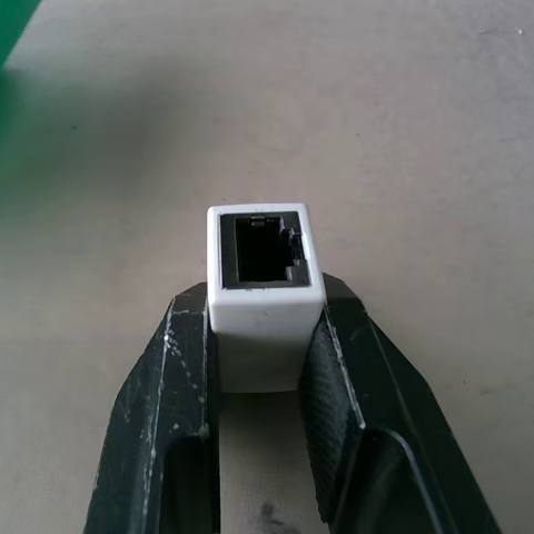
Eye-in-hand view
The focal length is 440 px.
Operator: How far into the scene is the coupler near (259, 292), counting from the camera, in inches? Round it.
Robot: 3
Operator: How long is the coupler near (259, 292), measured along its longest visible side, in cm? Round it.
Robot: 4
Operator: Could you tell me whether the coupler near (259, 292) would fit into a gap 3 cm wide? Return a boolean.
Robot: true
